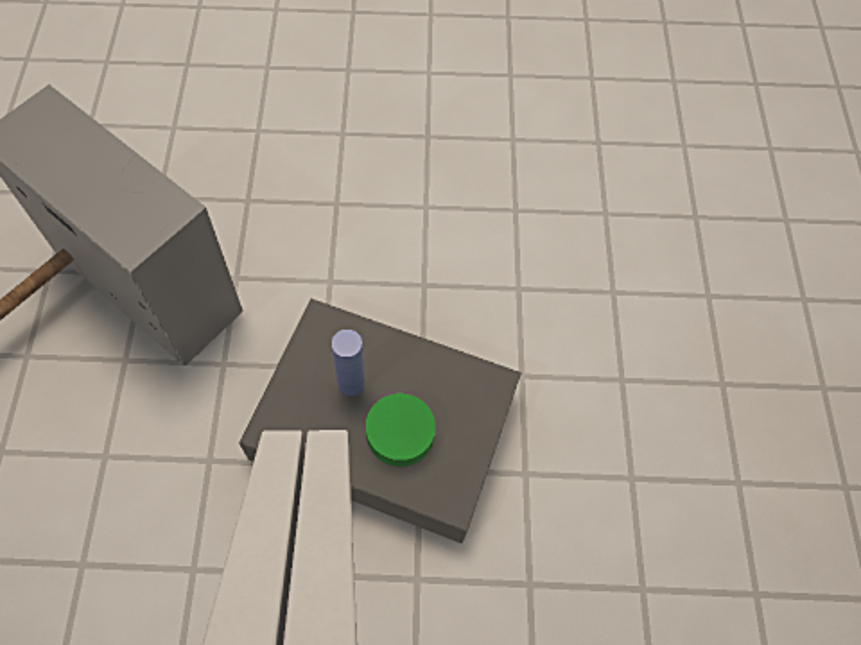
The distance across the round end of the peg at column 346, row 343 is 1.1 cm.
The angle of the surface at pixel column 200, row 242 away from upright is 0°.
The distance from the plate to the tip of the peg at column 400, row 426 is 0.9 cm.
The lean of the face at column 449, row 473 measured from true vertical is 90°.
